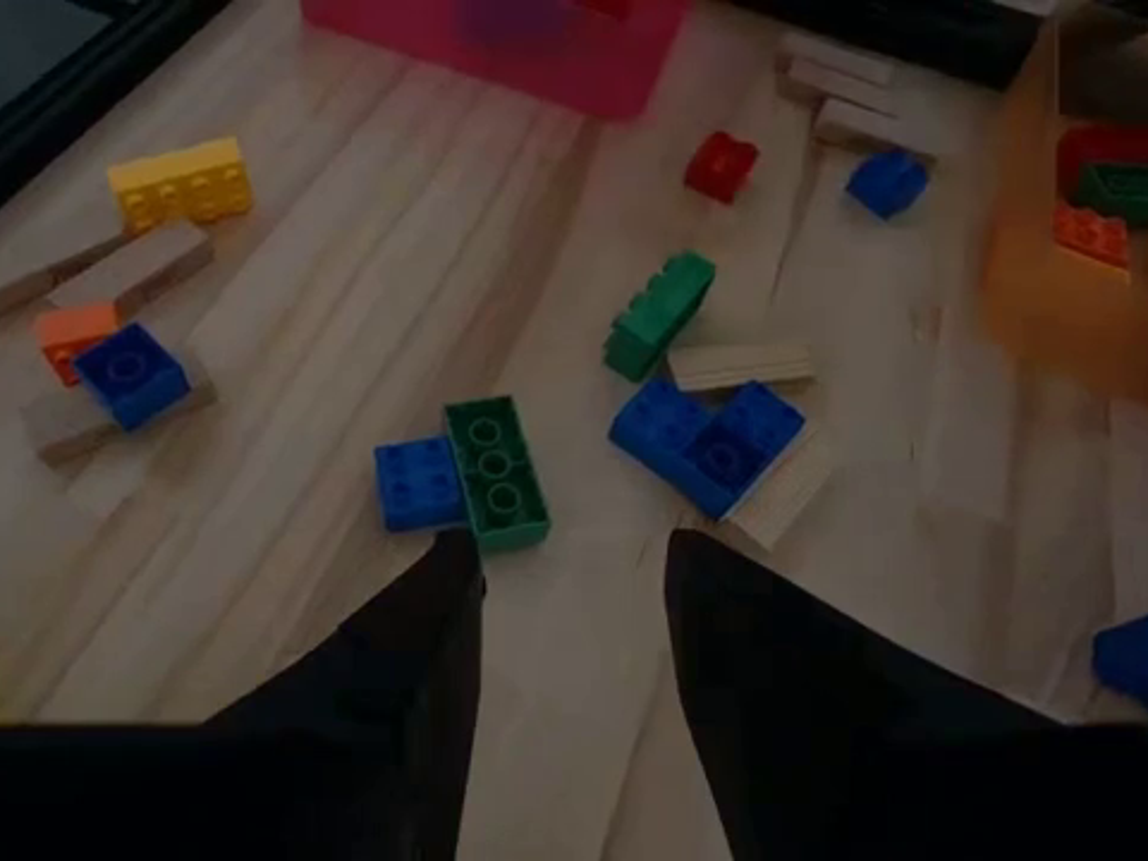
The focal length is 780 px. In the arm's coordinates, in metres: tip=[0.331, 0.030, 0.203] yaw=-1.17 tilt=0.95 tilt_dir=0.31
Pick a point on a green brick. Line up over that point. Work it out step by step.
Green brick: pixel (508, 505)
Where the gripper would land: (470, 810)
Error right in the image: about 0.011 m
Error up in the image: about 0.113 m
Image right, in the arm's axes = (cos(yaw), sin(yaw)) = (cos(-1.17), sin(-1.17)) = (0.390, -0.921)
Image up, in the arm's axes = (-sin(yaw), cos(yaw)) = (0.921, 0.390)
Move = error right * image right + error up * image up = 0.011 * (0.390, -0.921) + 0.113 * (0.921, 0.390) = (0.108, 0.034) m
Target = tip + move = (0.331, 0.030) + (0.108, 0.034) = (0.439, 0.064) m
Distance to move = sqrt(0.108^2 + 0.034^2) = 0.113 m
Lined up already (within 0.02 m)? 0.113 >= 0.02, so no
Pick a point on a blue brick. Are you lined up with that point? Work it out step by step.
Blue brick: pixel (422, 501)
Where the gripper would land: (470, 810)
Error right in the image: about -0.025 m
Error up in the image: about 0.110 m
Image right, in the arm's axes = (cos(yaw), sin(yaw)) = (cos(-1.17), sin(-1.17)) = (0.390, -0.921)
Image up, in the arm's axes = (-sin(yaw), cos(yaw)) = (0.921, 0.390)
Move = error right * image right + error up * image up = -0.025 * (0.390, -0.921) + 0.110 * (0.921, 0.390) = (0.092, 0.066) m
Target = tip + move = (0.331, 0.030) + (0.092, 0.066) = (0.423, 0.096) m
Distance to move = sqrt(0.092^2 + 0.066^2) = 0.113 m
Lined up (within 0.02 m)? 0.113 >= 0.02, so no
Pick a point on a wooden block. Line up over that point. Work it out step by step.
Wooden block: pixel (709, 369)
Where the gripper would land: (470, 810)
Error right in the image: about 0.106 m
Error up in the image: about 0.190 m
Image right, in the arm's axes = (cos(yaw), sin(yaw)) = (cos(-1.17), sin(-1.17)) = (0.390, -0.921)
Image up, in the arm's axes = (-sin(yaw), cos(yaw)) = (0.921, 0.390)
Move = error right * image right + error up * image up = 0.106 * (0.390, -0.921) + 0.190 * (0.921, 0.390) = (0.216, -0.024) m
Target = tip + move = (0.331, 0.030) + (0.216, -0.024) = (0.547, 0.006) m
Distance to move = sqrt(0.216^2 + (-0.024)^2) = 0.217 m
Lined up already (within 0.02 m)? 0.217 >= 0.02, so no
